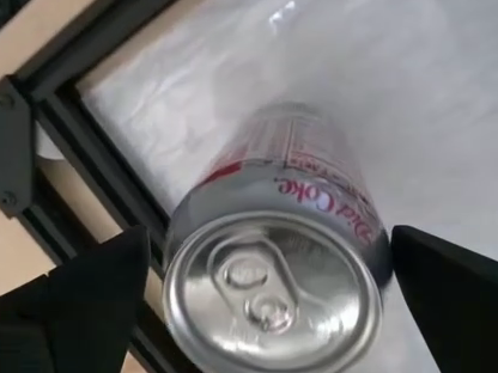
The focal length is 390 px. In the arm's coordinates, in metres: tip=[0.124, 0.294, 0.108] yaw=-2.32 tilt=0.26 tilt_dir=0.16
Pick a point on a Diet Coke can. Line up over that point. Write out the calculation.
Diet Coke can: pixel (269, 280)
Going straight down, the gripper lands at: (270, 243)
Gap right in the picture: about 0.003 m
Gap up in the picture: about -0.002 m
Picture right, in the arm's axes = (cos(yaw), sin(yaw)) = (cos(-2.32), sin(-2.32)) = (-0.681, -0.732)
Picture up, in the arm's axes = (-sin(yaw), cos(yaw)) = (0.732, -0.681)
Move = gap right * picture right + gap up * picture up = 0.003 * (-0.681, -0.732) + (-0.002) * (0.732, -0.681) = (-0.004, -0.001) m
Target = tip + move = (0.124, 0.294) + (-0.004, -0.001) = (0.120, 0.293) m
Length of the move = sqrt((-0.004)^2 + (-0.001)^2) = 0.004 m
Lined up to begin with (within 0.02 m)? 0.004 < 0.02, so yes
